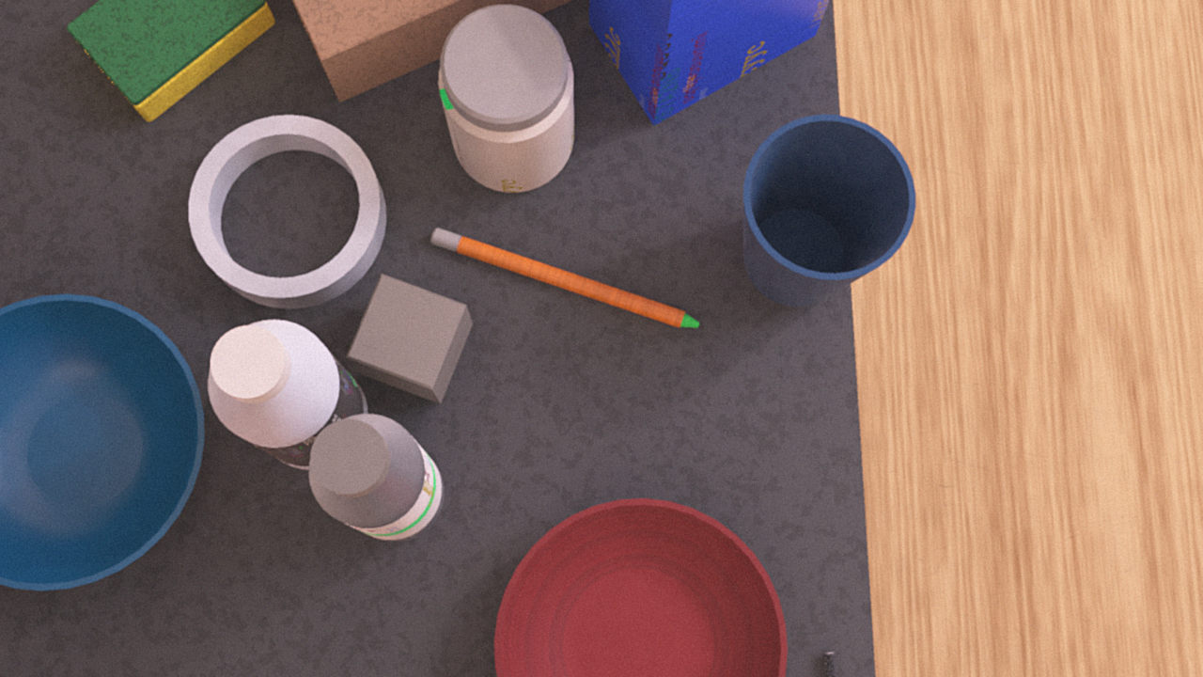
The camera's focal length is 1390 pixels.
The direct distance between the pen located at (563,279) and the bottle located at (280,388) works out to 18.7 cm.
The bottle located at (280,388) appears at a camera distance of 57.0 cm.
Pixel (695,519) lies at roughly 66.5 cm from the camera.
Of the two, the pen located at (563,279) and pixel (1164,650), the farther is pixel (1164,650).
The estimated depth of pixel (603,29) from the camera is 72.6 cm.
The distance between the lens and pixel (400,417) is 70.4 cm.
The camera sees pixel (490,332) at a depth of 71.4 cm.
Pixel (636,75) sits 71.4 cm from the camera.
